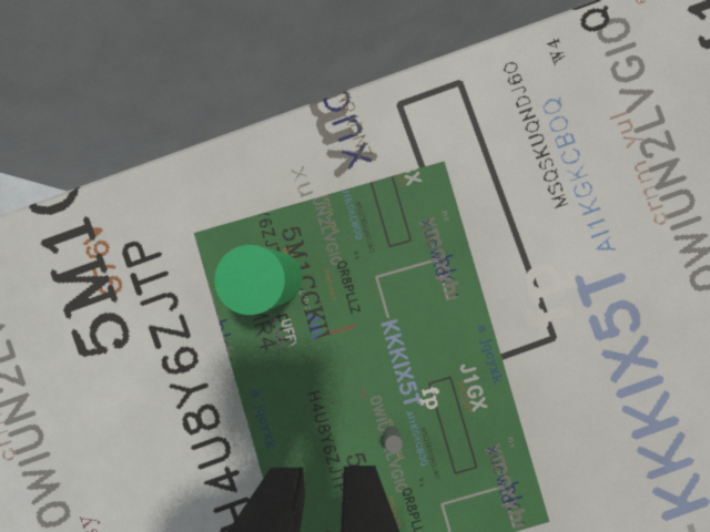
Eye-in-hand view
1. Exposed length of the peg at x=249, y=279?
4.4 cm.
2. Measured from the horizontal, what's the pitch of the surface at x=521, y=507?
0°.
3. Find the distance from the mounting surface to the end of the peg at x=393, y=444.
1.1 cm.
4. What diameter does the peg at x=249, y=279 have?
2.3 cm.
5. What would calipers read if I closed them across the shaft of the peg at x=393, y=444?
0.7 cm.
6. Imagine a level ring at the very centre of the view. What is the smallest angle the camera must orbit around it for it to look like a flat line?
89°.
